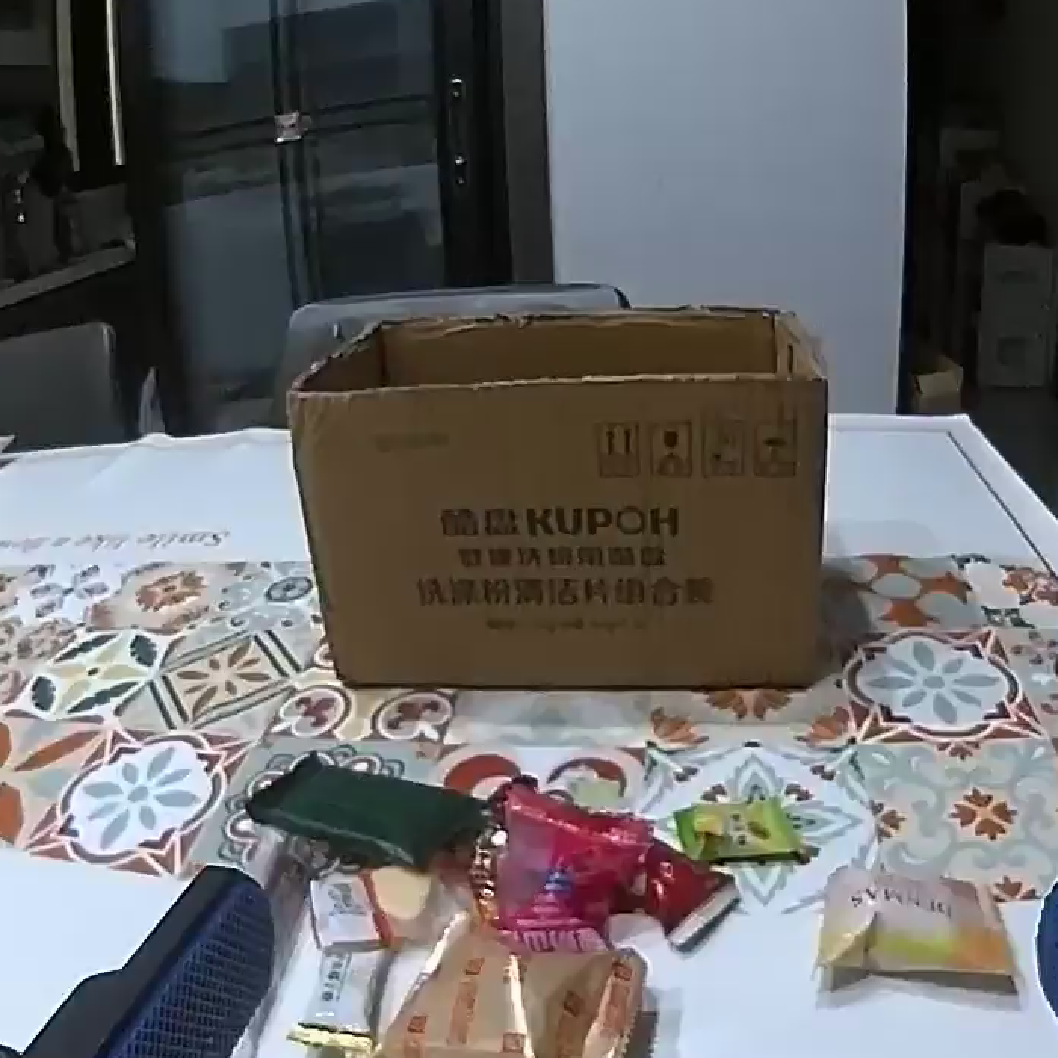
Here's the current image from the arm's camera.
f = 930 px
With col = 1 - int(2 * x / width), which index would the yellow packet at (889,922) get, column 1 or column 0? Column 0.
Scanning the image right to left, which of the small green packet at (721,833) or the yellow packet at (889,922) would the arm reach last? The small green packet.
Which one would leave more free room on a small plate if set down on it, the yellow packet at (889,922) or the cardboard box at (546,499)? The yellow packet.
